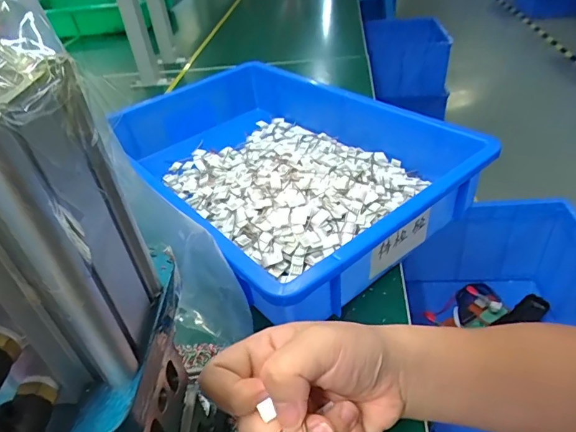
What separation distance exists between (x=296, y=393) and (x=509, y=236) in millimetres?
933

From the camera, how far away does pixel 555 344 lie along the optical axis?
0.33 m

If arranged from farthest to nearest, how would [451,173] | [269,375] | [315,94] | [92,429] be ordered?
[315,94]
[451,173]
[269,375]
[92,429]

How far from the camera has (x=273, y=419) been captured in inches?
9.22

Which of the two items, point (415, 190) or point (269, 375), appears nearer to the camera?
point (269, 375)

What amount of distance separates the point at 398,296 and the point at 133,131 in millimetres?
425

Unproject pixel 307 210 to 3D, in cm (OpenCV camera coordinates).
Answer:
(2.0, -0.5, 45.0)

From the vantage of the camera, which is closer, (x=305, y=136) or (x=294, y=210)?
(x=294, y=210)

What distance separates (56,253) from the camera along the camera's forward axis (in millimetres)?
125

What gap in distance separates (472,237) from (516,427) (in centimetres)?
74.7

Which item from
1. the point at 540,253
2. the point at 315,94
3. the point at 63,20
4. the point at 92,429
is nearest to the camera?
the point at 92,429

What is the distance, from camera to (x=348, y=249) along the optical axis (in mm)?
344

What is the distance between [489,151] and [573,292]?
27.08 inches

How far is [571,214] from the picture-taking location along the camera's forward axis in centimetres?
93.3

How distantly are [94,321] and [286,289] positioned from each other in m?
0.18

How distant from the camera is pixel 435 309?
1117 millimetres

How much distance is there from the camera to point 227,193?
19.94 inches

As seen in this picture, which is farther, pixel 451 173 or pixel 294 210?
pixel 294 210

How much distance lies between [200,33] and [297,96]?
133.9 cm

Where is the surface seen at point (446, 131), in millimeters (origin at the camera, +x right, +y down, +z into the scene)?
(169, -90, 469)

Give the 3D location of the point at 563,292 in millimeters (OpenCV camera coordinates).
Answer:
(608, 170, 969)

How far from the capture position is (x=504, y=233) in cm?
100.2

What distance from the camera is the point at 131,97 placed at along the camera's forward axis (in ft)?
2.90
